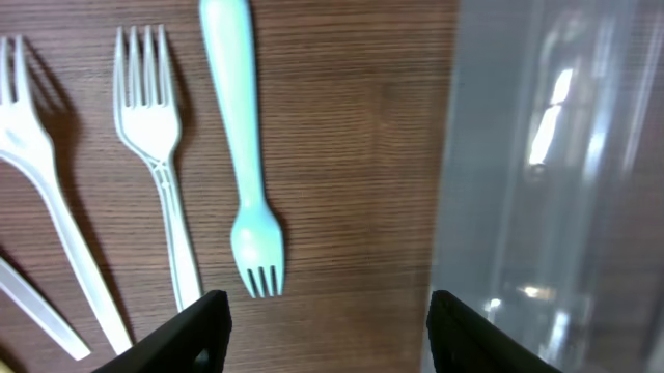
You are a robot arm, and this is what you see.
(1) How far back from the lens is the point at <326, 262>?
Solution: Its depth is about 19 cm.
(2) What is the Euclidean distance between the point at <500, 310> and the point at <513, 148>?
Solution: Best guess: 10 cm.
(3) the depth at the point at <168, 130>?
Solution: It's 16 cm away.
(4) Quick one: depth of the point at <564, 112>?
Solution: 19 cm from the camera.
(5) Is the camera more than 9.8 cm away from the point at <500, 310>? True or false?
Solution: True.
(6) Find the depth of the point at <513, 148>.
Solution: Estimated at 19 cm.
